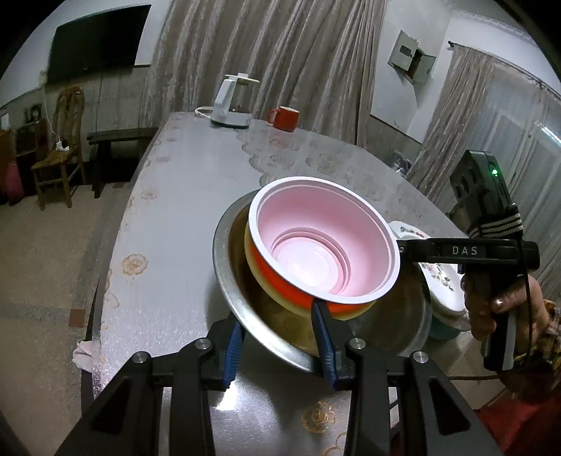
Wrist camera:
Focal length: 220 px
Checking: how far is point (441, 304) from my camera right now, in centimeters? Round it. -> 18 cm.
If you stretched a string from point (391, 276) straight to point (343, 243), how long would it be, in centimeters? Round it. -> Best guess: 6 cm.
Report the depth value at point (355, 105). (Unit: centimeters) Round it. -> 160 cm.
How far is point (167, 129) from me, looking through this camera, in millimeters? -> It's 452 mm away.
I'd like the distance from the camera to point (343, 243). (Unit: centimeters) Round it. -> Roughly 18 cm from the viewpoint.
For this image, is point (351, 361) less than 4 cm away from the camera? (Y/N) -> N
